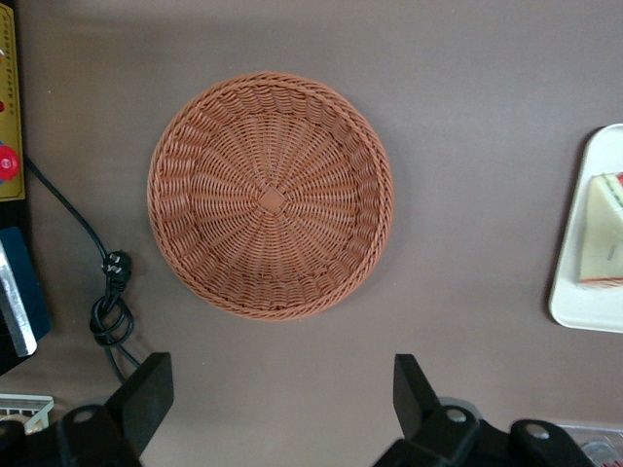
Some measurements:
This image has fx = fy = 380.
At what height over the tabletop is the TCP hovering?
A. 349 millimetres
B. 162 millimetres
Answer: A
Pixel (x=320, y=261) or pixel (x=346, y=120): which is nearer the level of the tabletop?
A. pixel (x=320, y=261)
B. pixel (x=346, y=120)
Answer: A
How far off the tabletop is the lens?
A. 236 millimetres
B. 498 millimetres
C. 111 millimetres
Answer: B
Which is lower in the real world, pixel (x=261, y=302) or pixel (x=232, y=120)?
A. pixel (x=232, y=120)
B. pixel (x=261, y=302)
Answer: A
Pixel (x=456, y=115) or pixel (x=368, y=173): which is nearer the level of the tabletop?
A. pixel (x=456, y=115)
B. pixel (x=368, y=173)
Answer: A
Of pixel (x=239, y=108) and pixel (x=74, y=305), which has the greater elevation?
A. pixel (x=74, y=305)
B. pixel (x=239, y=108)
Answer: B
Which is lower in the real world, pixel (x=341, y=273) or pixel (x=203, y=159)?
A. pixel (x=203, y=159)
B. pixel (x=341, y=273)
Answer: A
